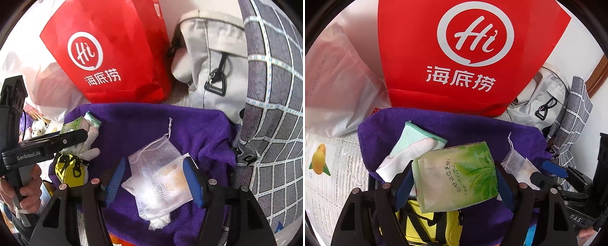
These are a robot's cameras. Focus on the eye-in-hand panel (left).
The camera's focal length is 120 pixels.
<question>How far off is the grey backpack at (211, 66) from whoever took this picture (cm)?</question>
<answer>13.1cm</answer>
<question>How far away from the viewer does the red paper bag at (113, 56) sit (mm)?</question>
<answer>148mm</answer>
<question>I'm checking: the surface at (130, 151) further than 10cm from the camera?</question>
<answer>Yes</answer>
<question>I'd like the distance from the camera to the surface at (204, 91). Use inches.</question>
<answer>6.2in</answer>
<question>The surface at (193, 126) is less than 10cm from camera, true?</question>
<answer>No</answer>
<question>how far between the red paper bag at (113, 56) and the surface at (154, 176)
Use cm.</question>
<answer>18.7cm</answer>
